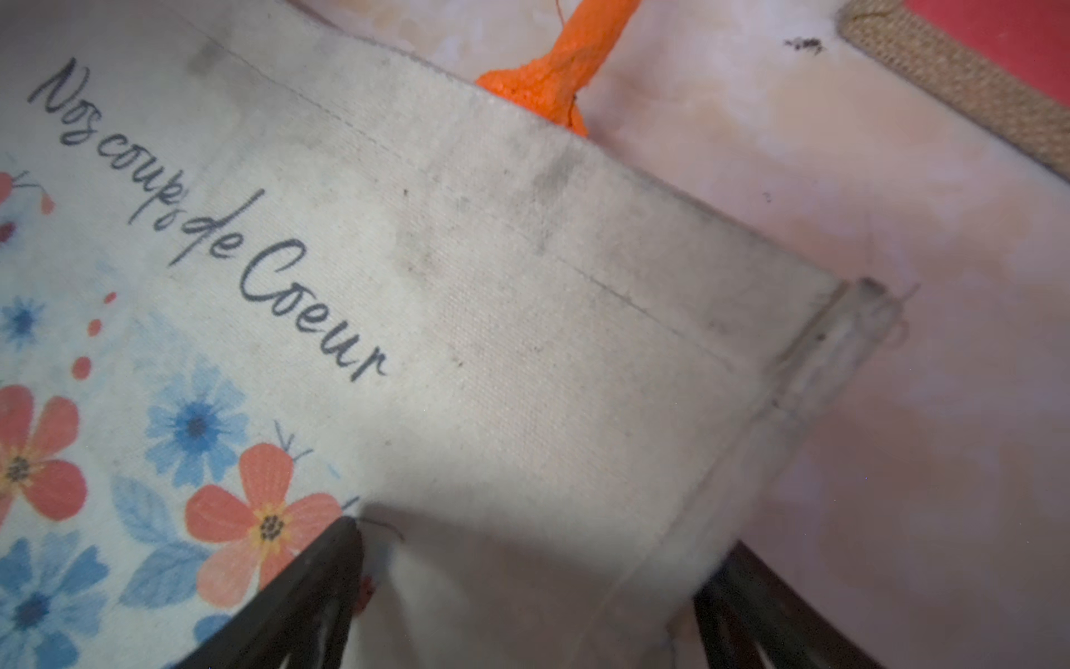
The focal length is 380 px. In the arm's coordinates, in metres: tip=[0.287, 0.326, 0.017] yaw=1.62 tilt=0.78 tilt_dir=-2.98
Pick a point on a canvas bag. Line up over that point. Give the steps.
Canvas bag: pixel (399, 316)
Spot straight below the gripper: (524, 535)
Gap right in the picture ≈ -0.032 m
Gap up in the picture ≈ 0.050 m
Picture right, in the arm's axes = (cos(yaw), sin(yaw)) = (cos(1.62), sin(1.62)) = (-0.049, 0.999)
Picture up, in the arm's axes = (-sin(yaw), cos(yaw)) = (-0.999, -0.049)
Move = gap right × picture right + gap up × picture up = -0.032 × (-0.049, 0.999) + 0.050 × (-0.999, -0.049) = (-0.048, -0.034) m
New position = tip + move = (0.287, 0.326) + (-0.048, -0.034) = (0.239, 0.292) m
Length of the move = √((-0.048)² + (-0.034)²) = 0.059 m
Already lined up (within 0.02 m)? 0.059 ≥ 0.02, so no
